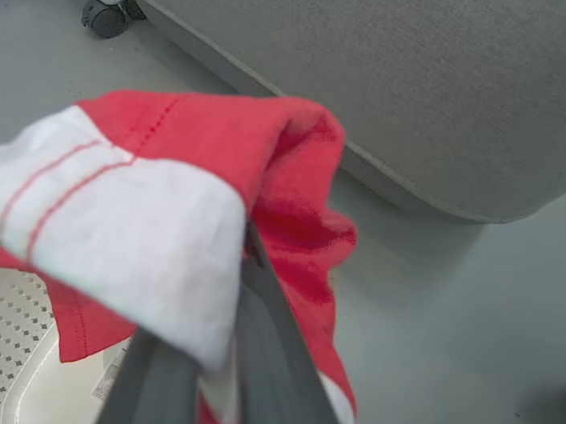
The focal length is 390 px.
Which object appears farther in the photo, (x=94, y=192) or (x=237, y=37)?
(x=237, y=37)

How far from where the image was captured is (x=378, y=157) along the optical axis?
40.7cm

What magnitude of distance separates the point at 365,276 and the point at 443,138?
0.638ft

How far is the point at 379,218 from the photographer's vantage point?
20.45 inches

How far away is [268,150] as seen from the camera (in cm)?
8.7

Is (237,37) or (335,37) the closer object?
(335,37)

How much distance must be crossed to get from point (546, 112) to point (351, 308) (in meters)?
0.262

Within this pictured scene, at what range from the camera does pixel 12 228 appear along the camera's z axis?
0.187 feet

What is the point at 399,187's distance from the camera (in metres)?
0.425

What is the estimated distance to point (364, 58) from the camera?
339 millimetres

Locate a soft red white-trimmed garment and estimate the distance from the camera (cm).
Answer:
(174, 176), 7.0 cm

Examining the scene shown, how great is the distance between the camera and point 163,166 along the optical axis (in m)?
0.071

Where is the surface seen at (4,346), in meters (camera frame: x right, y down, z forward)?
(-0.235, 0.117, 0.300)

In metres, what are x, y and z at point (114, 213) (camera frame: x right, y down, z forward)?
(-0.029, 0.000, 0.063)

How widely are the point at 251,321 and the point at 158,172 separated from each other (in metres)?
0.032

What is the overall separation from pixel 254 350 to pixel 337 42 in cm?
32.8

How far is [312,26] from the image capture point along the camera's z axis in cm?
34.6

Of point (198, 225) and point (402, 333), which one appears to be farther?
point (402, 333)
